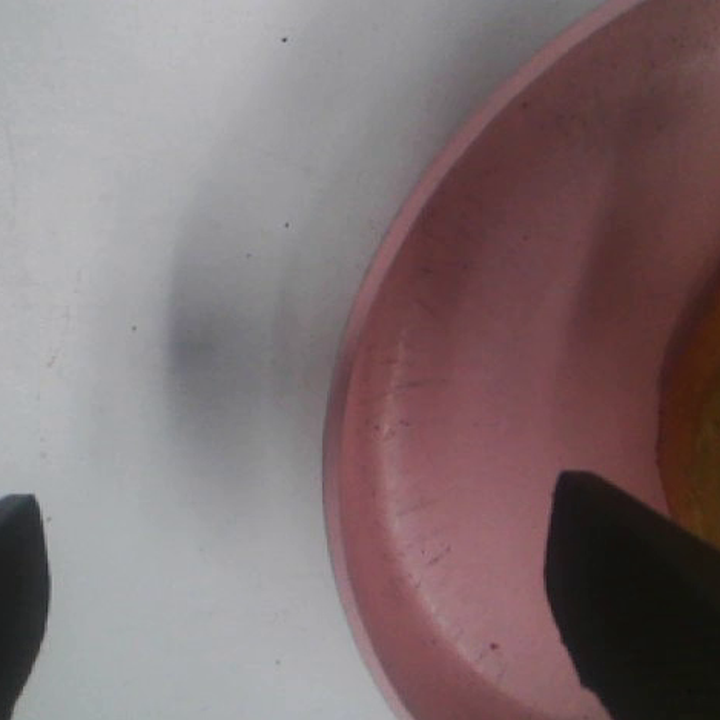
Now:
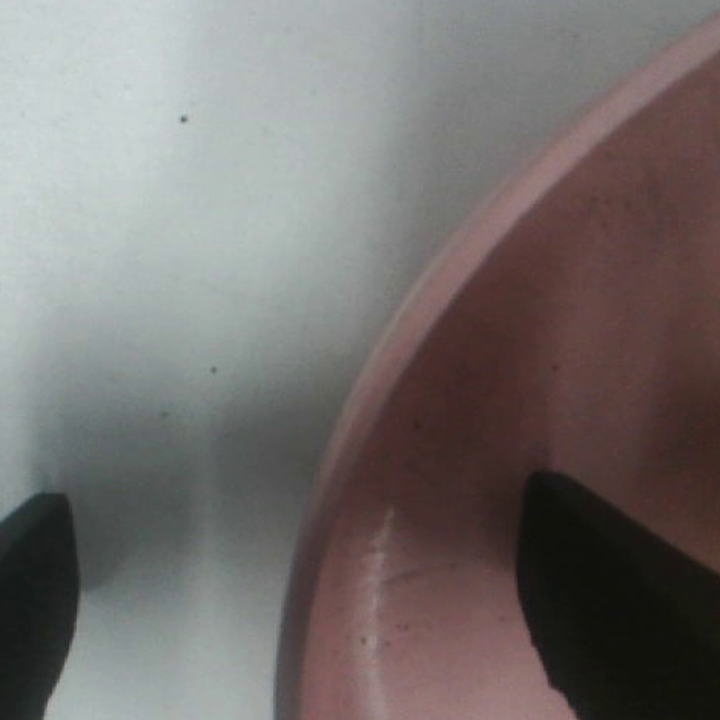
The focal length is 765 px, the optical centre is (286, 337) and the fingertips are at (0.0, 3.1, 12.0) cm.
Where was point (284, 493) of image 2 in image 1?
[328, 320]
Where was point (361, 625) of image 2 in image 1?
[377, 415]
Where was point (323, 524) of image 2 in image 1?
[352, 349]
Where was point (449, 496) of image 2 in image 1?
[443, 326]
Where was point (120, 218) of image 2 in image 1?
[231, 109]
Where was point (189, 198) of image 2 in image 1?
[282, 97]
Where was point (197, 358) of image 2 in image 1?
[275, 215]
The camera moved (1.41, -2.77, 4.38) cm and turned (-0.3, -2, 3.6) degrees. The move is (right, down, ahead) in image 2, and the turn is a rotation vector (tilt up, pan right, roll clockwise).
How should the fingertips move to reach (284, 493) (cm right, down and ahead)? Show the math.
Match in image 1: (328, 320)
Lens distortion: small
Corrected for the turn = (328, 320) rotated by (0.3, 2, -3.6) degrees = (354, 312)
Shift in y = 312 − 493 = -181 px
Pixels from centre = 312 − 337 = -25 px
Depth = (focal length × move down − pixels from centre × move ahead) ÷ shift = (765 × (-2.77) − (-25) × 4.38) ÷ (-181) = (-2119.05 − (-109.5)) ÷ (-181) = -2009.55 ÷ (-181) = 11.1 cm
Right of the camera = (x − centre x) × depth ÷ focal length = (284 − 286) × 11.1 ÷ 765 = 0.0 cm
Down from the camera = (y − centre y) × depth ÷ focal length = (493 − 337) × 11.1 ÷ 765 = 2.3 cm
From the fingertips = (right, down, depth) − fingertips = (0.0, 2.3, 11.1) − (0.0, 3.1, 12.0) = (0.0, -0.8, -0.9) cm
Between the fingers? maybe
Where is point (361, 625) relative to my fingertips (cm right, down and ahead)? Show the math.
Match in image 1: (377, 415)
Lens distortion: small
Corrected for the turn = (377, 415) rotated by (0.3, 2, -3.6) degrees = (409, 405)
Shift in y = 405 − 625 = -220 px
Pixels from centre = 405 − 337 = 68 px
Depth = (focal length × move down − pixels from centre × move ahead) ÷ shift = (765 × (-2.77) − 68 × 4.38) ÷ (-220) = (-2119.05 − 297.84) ÷ (-220) = -2416.89 ÷ (-220) = 11.0 cm
Right of the camera = (x − centre x) × depth ÷ focal length = (361 − 286) × 11.0 ÷ 765 = 1.1 cm
Down from the camera = (y − centre y) × depth ÷ focal length = (625 − 337) × 11.0 ÷ 765 = 4.1 cm
From the fingertips = (right, down, depth) − fingertips = (1.1, 4.1, 11.0) − (0.0, 3.1, 12.0) = (1.1, 1.0, -1.0) cm
Between the fingers? yes
